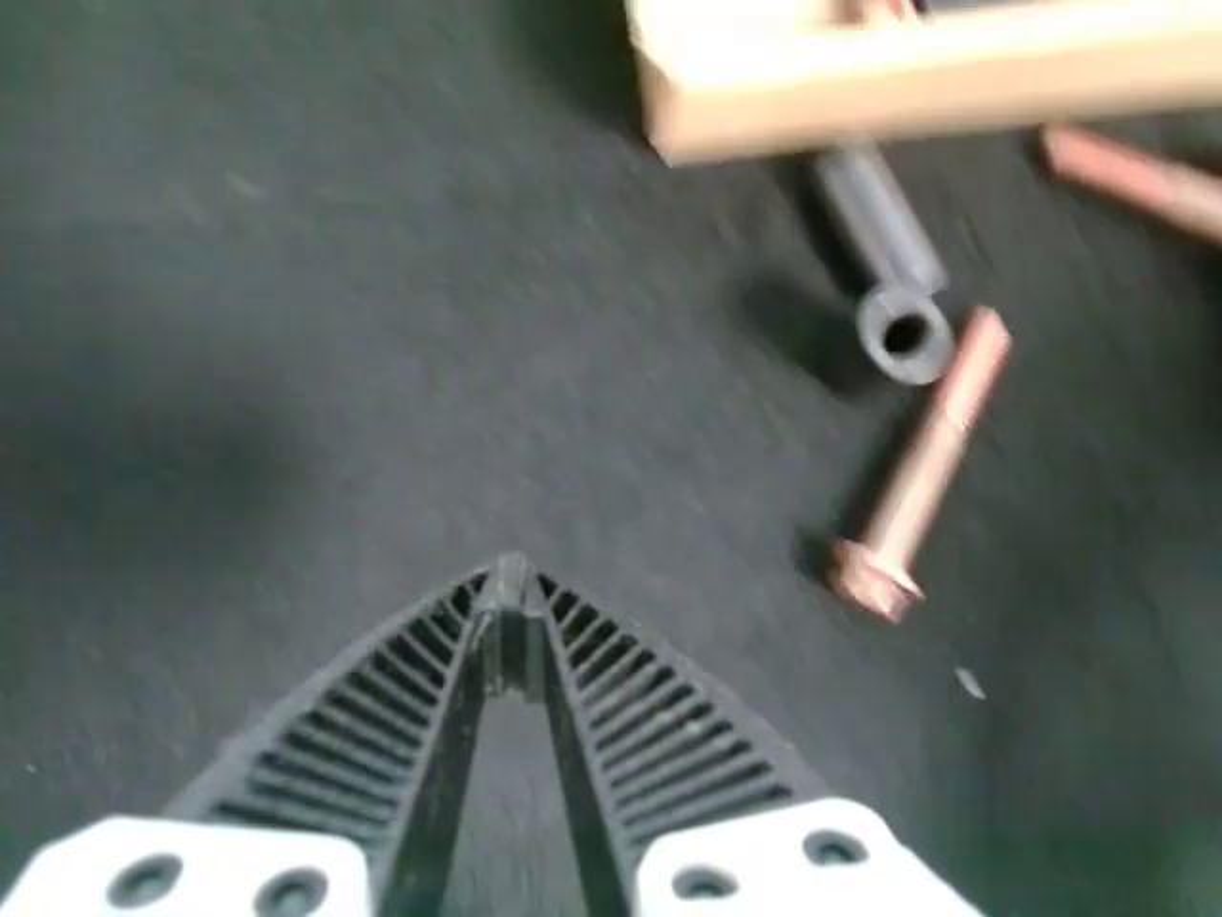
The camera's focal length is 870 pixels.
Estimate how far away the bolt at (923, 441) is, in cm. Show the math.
True span ≈ 7.2 cm
Opposite edges: (865, 605), (969, 316)
Span in the image = √((969 − 865)² + (605 − 316)²) = 307 px
Depth = focal length × true span ÷ span in the image = 870 × 7.2 ÷ 307 = 20.4 cm
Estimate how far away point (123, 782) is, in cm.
20.1
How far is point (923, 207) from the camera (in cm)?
20.6
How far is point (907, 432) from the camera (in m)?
0.203
